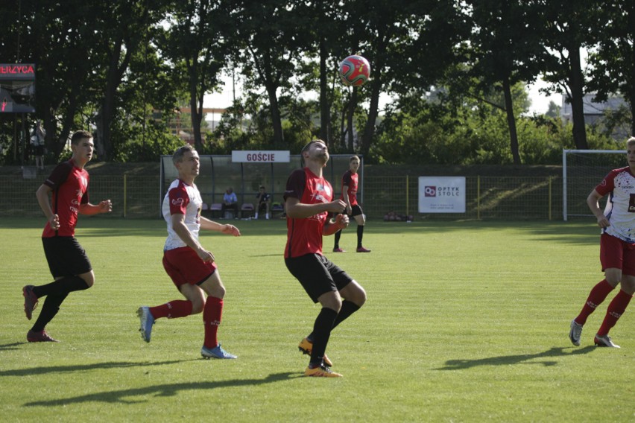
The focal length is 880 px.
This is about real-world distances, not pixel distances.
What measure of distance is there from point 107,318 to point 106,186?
30877 millimetres

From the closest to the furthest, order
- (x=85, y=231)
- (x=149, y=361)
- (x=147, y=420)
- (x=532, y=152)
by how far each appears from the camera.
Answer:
(x=147, y=420)
(x=149, y=361)
(x=85, y=231)
(x=532, y=152)

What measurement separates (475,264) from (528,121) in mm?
45212

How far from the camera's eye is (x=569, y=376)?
21.8 ft

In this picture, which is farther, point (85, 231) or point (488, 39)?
point (488, 39)

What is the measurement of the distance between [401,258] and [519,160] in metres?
27.6

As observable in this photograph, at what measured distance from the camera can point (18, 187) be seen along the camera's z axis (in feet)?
130

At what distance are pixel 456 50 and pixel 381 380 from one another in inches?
1603

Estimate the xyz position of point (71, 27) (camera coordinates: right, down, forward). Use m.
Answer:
(-13.39, -10.01, 47.78)

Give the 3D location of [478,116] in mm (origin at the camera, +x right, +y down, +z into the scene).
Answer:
(9705, -5715, 52719)

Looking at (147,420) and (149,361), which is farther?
(149,361)

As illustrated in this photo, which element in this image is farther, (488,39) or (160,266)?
(488,39)

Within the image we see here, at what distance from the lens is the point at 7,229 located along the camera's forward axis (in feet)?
93.7

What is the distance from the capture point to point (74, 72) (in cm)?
4834

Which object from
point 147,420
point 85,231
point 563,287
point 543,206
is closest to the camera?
point 147,420

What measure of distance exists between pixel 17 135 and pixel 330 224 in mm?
43920

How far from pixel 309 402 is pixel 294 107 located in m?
47.7

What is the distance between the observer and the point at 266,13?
1661 inches

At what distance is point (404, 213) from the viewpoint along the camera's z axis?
37781 mm

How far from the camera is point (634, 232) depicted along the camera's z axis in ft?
27.0

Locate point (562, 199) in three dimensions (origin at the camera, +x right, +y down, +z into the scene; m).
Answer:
(10.66, -0.54, 38.16)

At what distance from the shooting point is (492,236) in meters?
25.9

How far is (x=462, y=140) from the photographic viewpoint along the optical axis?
56312mm
